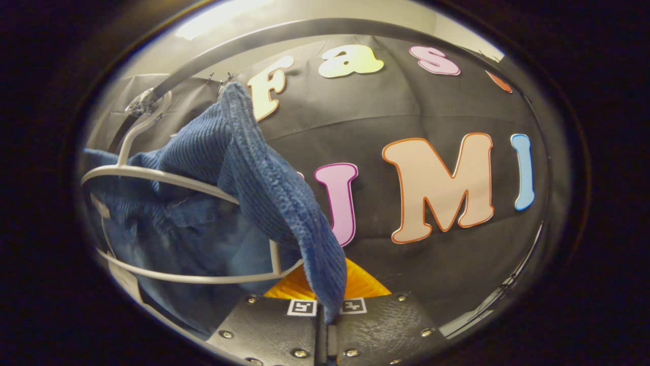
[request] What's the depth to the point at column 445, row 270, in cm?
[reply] approx. 34.5 cm
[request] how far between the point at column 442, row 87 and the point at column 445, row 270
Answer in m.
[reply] approx. 0.666 m
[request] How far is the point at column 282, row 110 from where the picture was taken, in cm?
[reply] approx. 50.7 cm
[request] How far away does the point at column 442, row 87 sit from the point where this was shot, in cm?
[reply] approx. 32.6 cm
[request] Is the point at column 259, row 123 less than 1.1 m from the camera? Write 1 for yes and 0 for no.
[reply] 1
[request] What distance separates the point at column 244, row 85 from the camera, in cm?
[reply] approx. 58.6 cm
